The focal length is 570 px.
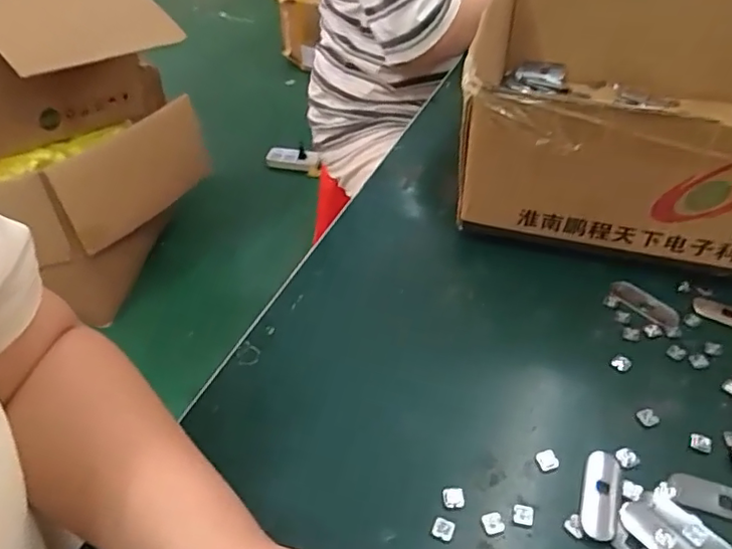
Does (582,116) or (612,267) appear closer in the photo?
(582,116)

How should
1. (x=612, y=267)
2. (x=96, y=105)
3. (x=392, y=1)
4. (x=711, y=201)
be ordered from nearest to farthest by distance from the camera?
(x=711, y=201)
(x=612, y=267)
(x=392, y=1)
(x=96, y=105)

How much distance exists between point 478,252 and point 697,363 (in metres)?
0.166

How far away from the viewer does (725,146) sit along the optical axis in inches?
13.37

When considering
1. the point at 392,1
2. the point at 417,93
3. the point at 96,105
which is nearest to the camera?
the point at 392,1

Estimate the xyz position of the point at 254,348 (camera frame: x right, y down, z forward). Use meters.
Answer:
(-0.075, 0.050, 0.386)

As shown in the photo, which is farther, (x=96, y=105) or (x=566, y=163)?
(x=96, y=105)

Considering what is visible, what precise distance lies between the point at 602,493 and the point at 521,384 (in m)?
0.077

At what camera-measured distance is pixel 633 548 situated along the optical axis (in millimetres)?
287

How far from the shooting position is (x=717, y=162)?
1.144 feet

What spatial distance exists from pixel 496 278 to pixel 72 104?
0.996 metres

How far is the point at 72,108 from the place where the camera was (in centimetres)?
110.0

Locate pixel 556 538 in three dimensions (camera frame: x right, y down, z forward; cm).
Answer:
(9.7, 13.5, 29.3)

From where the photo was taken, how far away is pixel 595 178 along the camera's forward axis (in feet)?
1.257

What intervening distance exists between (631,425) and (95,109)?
1139mm

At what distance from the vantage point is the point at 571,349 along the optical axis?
1.240 ft

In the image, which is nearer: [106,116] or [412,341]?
[412,341]

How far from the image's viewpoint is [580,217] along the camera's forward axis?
0.408m

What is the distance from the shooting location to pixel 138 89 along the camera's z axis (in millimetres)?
1276

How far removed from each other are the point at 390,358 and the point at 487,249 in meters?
0.126

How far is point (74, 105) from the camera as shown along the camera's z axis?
1102mm

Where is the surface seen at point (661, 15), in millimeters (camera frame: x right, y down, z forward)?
(279, -245, 544)

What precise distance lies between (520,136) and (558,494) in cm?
22.0
